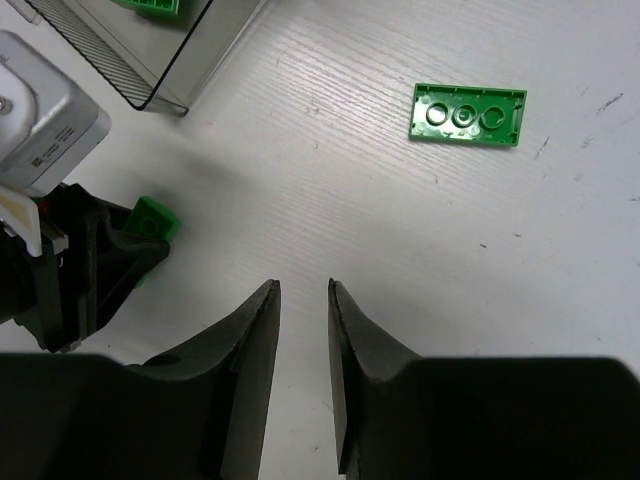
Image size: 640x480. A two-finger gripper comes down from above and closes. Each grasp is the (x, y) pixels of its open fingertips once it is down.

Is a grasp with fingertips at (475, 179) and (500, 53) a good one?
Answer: Yes

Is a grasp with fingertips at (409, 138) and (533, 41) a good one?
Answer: No

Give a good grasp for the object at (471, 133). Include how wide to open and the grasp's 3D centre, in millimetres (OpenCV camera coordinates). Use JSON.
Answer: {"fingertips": [[479, 168], [488, 66]], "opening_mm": 60, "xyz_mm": [100, -78, 238]}

